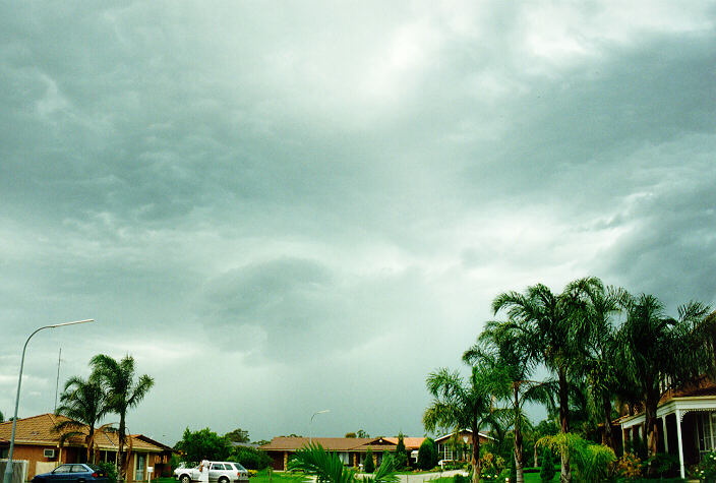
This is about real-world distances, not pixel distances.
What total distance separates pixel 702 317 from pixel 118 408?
38.3 metres

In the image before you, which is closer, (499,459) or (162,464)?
(499,459)

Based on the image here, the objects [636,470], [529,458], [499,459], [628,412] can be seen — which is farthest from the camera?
[529,458]

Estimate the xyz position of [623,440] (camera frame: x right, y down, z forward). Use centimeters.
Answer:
(1820, 1364, 4538)

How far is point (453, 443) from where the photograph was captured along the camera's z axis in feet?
121

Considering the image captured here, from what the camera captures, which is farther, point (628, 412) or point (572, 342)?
point (628, 412)

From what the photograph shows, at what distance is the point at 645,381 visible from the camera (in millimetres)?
31781

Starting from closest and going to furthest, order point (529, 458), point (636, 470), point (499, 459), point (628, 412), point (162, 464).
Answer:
point (636, 470) → point (499, 459) → point (628, 412) → point (162, 464) → point (529, 458)

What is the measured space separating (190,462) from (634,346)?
4148 centimetres

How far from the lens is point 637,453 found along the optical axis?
3531 centimetres

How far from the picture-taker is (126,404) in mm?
48375

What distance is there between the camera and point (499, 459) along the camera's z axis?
43688 millimetres

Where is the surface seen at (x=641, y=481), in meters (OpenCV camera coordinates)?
(10.58, 8.96, 24.77)

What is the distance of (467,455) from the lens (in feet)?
252

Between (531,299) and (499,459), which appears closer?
(531,299)

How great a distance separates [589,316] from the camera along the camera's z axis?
1266 inches

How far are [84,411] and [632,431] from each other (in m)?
39.5

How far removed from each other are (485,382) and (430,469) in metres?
42.1

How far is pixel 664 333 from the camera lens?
31156mm

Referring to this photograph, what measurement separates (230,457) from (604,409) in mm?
43001

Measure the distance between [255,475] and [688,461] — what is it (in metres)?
41.3

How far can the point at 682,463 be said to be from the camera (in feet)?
90.1

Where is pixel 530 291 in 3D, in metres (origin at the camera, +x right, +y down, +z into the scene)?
(9.09, 2.63, 34.97)
